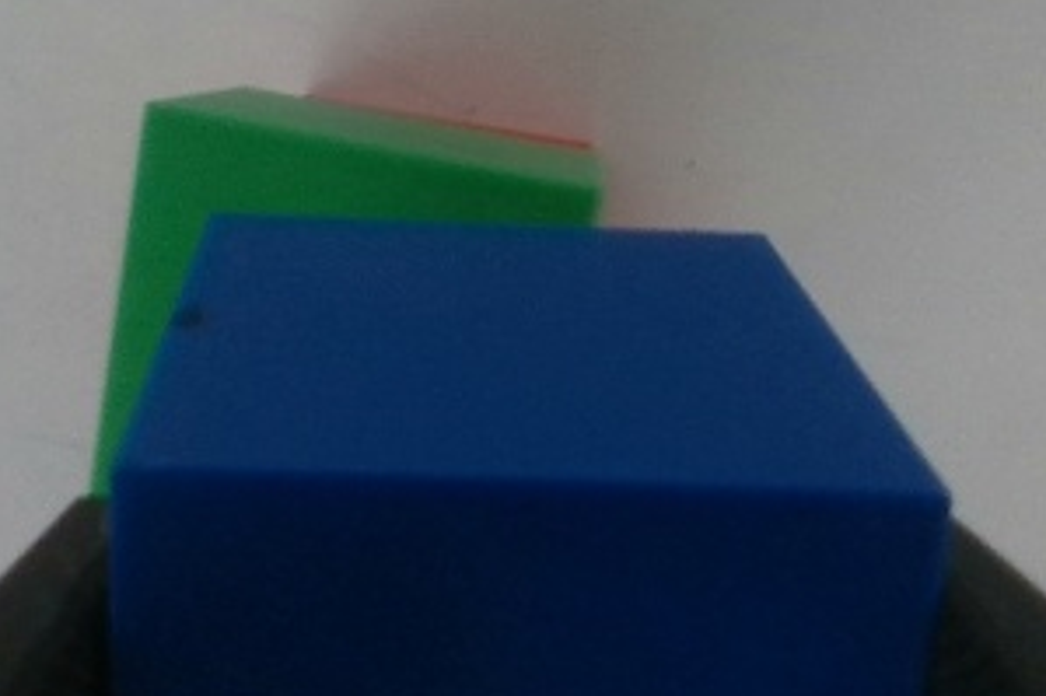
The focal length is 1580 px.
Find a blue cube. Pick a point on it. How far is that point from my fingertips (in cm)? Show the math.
Where the fingertips would meet: at (480, 633), depth ≈ 11.9 cm
Blue cube: at (533, 501), depth ≈ 10.1 cm
Forward = object depth − fingertip depth = 10.1 − 11.9 = -1.8 cm
Right of the fingertips ≈ 0.2 cm
Down from the fingertips ≈ -1.3 cm
Distance = √(forward² + right² + down²) = √((-1.8)² + 0.2² + (-1.3)²) = 2.2 cm
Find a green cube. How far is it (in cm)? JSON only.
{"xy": [260, 152], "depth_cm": 19.7}
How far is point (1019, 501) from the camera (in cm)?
25.7
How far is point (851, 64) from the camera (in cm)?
25.5
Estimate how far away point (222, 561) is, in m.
0.101
